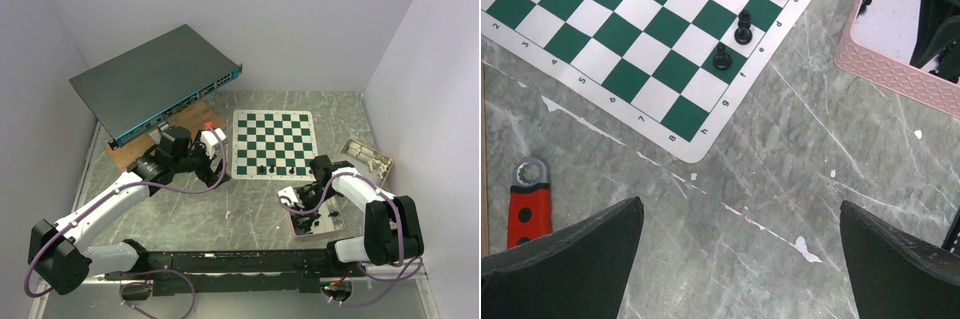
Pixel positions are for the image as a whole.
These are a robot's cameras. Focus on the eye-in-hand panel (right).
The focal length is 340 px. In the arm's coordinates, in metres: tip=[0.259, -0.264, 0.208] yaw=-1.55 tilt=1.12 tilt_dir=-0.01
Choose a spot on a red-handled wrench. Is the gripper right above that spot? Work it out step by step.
Red-handled wrench: pixel (530, 210)
Going straight down, the gripper lands at: (735, 232)
Offset right in the picture ≈ -0.190 m
Offset up in the picture ≈ 0.016 m
Picture right, in the arm's axes = (cos(yaw), sin(yaw)) = (cos(-1.55), sin(-1.55)) = (0.021, -1.000)
Picture up, in the arm's axes = (-sin(yaw), cos(yaw)) = (1.000, 0.021)
Move = offset right * picture right + offset up * picture up = -0.190 * (0.021, -1.000) + 0.016 * (1.000, 0.021) = (0.012, 0.190) m
New position = tip + move = (0.259, -0.264) + (0.012, 0.190) = (0.271, -0.074) m
Distance to move = sqrt(0.012^2 + 0.190^2) = 0.190 m
Lined up (within 0.02 m)? 0.190 >= 0.02, so no
